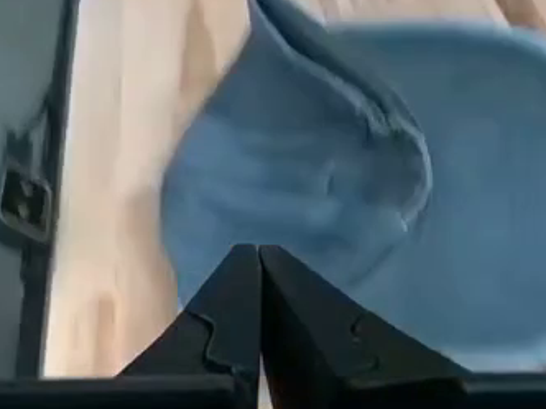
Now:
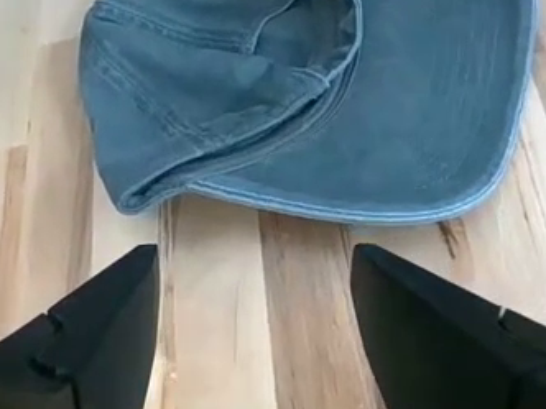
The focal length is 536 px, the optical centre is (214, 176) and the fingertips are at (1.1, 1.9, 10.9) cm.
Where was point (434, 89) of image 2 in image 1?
[516, 223]
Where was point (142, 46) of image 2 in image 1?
[218, 195]
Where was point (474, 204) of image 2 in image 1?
out of view
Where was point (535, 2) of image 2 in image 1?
out of view
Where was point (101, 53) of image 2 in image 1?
[181, 204]
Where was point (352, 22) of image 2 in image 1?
[421, 166]
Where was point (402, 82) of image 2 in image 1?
[479, 216]
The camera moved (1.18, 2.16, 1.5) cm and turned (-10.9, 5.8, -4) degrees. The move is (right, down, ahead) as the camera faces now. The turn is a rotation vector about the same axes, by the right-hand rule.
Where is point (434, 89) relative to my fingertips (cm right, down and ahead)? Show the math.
Match in image 1: (516, 223)
Lens distortion: small
Without the rotation = (516, 223) rotated by (10.9, -5.8, 4) degrees = (447, 139)
Shift in y = 139 - 89 = 50 px
Pixels from centre = 139 - 176 = -37 px
Depth = (focal length * move down - pixels from centre * move ahead) / shift = (536 * 2.16 - (-37) * 1.5) / 50 = (1157.76 - (-55.5)) / 50 = 1213.26 / 50 = 24.3 cm
Right of the camera = (x - centre x) * depth / focal length = (434 - 214) * 24.3 / 536 = 10.0 cm
Down from the camera = (y - centre y) * depth / focal length = (89 - 176) * 24.3 / 536 = -3.9 cm
From the fingertips = (right, down, depth) - fingertips = (10.0, -3.9, 24.3) - (1.1, 1.9, 10.9) = (8.9, -5.8, 13.4) cm
Between the fingers? no
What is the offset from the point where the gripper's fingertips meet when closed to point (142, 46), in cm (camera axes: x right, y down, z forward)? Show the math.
Match in image 1: (218, 195)
Lens distortion: small
Without the rotation = (218, 195) rotated by (10.9, -5.8, 4) degrees = (165, 91)
Shift in y = 91 - 46 = 45 px
Pixels from centre = 91 - 176 = -85 px
Depth = (focal length * move down - pixels from centre * move ahead) / shift = (536 * 2.16 - (-85) * 1.5) / 45 = (1157.76 - (-127.5)) / 45 = 1285.26 / 45 = 28.6 cm
Right of the camera = (x - centre x) * depth / focal length = (142 - 214) * 28.6 / 536 = -3.8 cm
Down from the camera = (y - centre y) * depth / focal length = (46 - 176) * 28.6 / 536 = -6.9 cm
From the fingertips = (right, down, depth) - fingertips = (-3.8, -6.9, 28.6) - (1.1, 1.9, 10.9) = (-4.9, -8.8, 17.7) cm
Between the fingers? no
